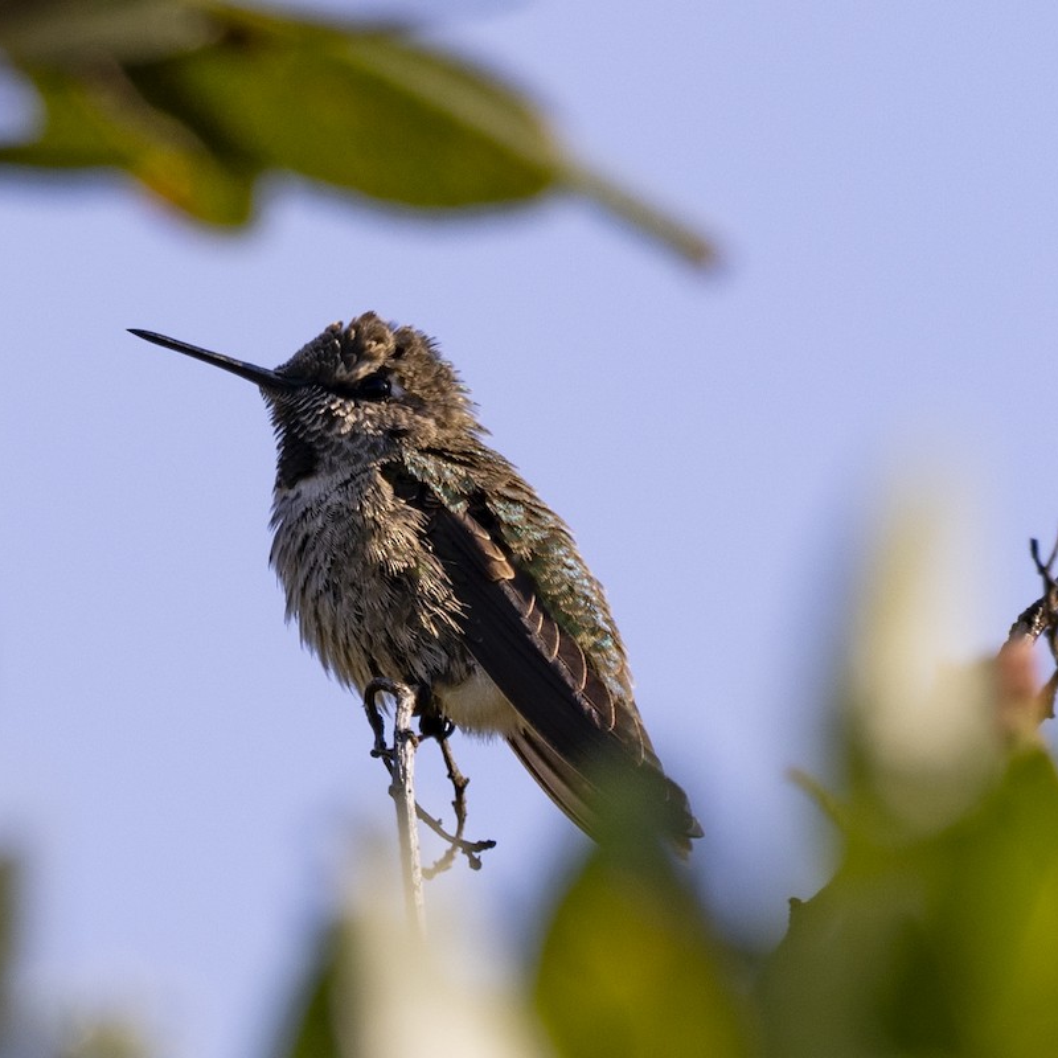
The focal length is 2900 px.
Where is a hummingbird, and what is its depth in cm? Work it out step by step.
Location: (445, 565)
Edge pixels: (150, 332), (677, 845)
Size in the image = sqrt((677 - 150)^2 + (845 - 332)^2) = 735 px
Actual size ≈ 8.7 cm
Depth = focal length * actual size / size in the image = 2900 * 8.7 / 735 = 34.3 cm
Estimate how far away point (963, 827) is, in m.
0.139
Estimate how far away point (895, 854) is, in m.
0.140
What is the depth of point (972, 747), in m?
0.140
